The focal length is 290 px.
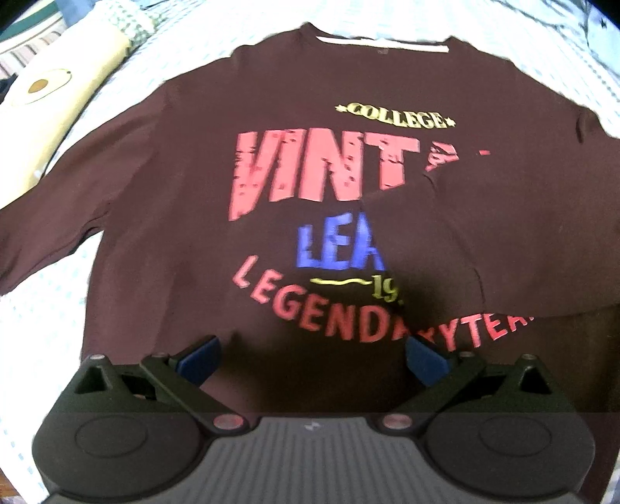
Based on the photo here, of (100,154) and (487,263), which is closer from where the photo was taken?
(487,263)

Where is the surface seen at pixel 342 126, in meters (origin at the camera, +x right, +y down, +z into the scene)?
(0.025, -0.125, 0.228)

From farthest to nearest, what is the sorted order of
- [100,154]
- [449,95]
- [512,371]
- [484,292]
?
[100,154] > [449,95] > [484,292] > [512,371]

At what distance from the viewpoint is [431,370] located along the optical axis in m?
0.11

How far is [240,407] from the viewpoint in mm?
159

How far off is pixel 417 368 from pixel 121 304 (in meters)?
0.21

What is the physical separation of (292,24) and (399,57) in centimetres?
21.8

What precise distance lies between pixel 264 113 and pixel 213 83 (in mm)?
115

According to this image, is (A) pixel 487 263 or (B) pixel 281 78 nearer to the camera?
(A) pixel 487 263

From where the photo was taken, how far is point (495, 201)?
0.611ft

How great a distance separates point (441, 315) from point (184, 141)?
27.4cm

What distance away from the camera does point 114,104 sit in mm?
345

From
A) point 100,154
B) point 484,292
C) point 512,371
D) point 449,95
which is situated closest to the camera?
point 512,371

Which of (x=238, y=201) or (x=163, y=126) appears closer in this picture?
(x=238, y=201)

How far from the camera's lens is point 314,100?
24.6 centimetres

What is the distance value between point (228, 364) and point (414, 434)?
138mm

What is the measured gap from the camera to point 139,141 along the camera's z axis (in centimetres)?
26.5

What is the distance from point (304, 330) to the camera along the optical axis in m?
0.17

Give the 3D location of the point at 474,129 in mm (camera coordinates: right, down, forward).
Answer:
(148, -130, 215)

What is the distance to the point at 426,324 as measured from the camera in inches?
6.69

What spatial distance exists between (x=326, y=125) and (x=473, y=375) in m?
0.23

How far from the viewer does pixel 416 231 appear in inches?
7.29

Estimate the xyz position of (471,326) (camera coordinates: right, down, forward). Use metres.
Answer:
(0.101, 0.036, 0.165)
